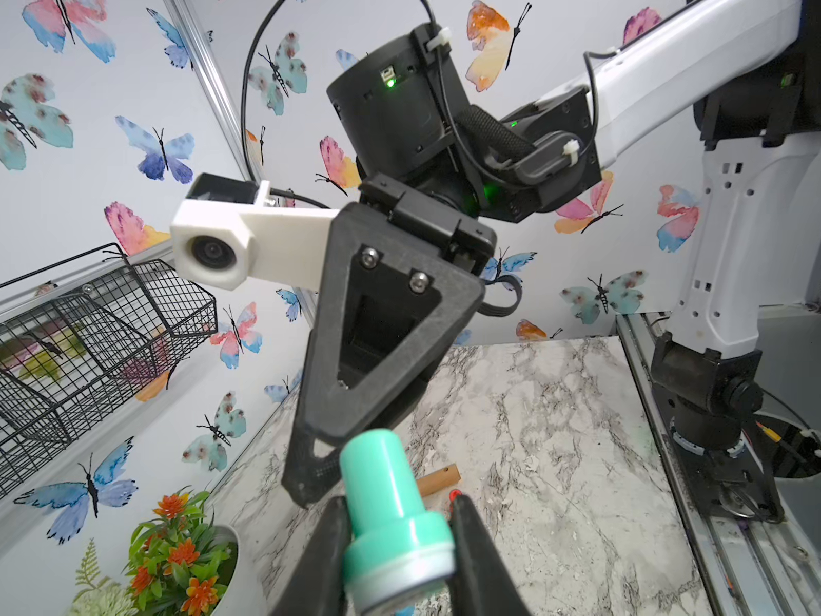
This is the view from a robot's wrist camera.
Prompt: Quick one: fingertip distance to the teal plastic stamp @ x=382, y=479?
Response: around 2 cm

